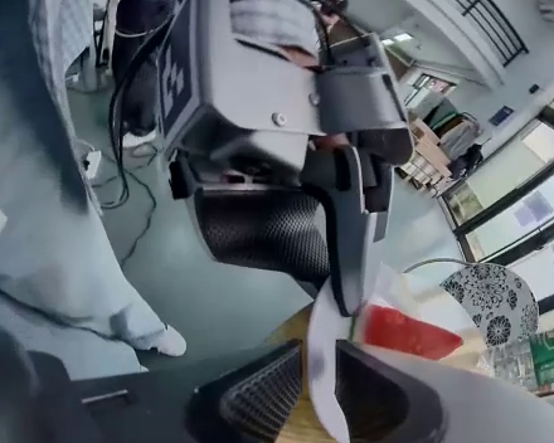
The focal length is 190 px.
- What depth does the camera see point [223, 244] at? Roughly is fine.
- approximately 12 cm
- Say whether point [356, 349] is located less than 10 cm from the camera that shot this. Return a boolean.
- true
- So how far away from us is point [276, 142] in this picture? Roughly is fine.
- approximately 8 cm
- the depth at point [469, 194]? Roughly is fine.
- approximately 220 cm
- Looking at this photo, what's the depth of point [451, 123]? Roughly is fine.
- approximately 222 cm
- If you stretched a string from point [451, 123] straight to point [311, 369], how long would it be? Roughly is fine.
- approximately 392 cm
